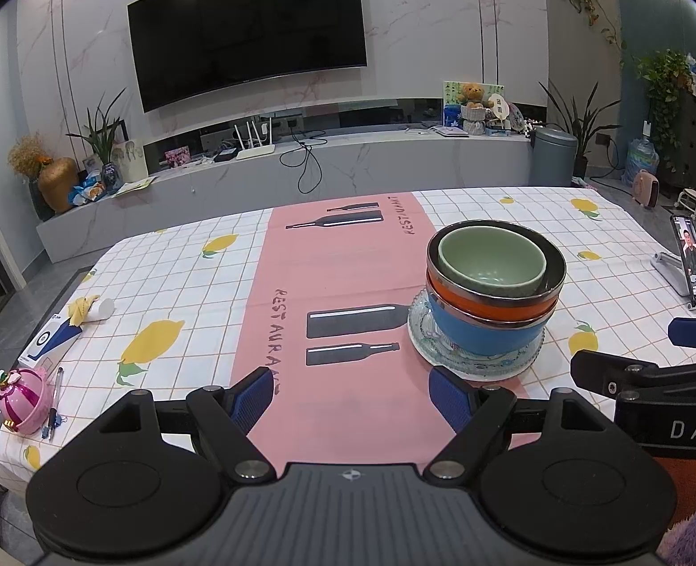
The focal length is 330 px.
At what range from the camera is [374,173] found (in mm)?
1549

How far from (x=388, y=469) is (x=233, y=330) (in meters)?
0.349

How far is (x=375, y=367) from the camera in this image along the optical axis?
31.8cm

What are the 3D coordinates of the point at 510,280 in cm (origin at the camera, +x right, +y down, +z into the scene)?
(13.9, -0.3, 26.0)

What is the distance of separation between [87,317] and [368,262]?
0.448m

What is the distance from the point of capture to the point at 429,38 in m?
1.359

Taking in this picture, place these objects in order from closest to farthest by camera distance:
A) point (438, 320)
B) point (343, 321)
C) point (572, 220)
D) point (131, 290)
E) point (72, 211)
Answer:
point (438, 320) → point (343, 321) → point (131, 290) → point (572, 220) → point (72, 211)

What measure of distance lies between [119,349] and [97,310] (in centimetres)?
9.3

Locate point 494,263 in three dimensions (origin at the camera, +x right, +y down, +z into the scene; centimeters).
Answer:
(12.9, -1.8, 27.5)

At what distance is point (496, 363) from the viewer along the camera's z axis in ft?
0.900

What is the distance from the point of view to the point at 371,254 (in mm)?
483

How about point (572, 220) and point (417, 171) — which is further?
point (417, 171)

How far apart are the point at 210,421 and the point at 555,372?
32.4cm

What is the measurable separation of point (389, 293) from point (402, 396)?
0.151 m

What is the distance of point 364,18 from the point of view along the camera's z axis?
1.279 m

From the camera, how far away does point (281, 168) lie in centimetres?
148.0

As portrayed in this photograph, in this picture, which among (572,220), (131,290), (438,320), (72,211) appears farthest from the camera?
(72,211)

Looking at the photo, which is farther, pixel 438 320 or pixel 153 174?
pixel 153 174

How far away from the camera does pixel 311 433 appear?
263 millimetres

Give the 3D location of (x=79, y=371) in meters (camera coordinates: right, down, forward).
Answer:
(-0.367, 0.117, 0.331)

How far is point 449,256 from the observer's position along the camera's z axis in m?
0.271

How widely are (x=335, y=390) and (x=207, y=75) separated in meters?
1.654

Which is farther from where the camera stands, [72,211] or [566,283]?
[72,211]
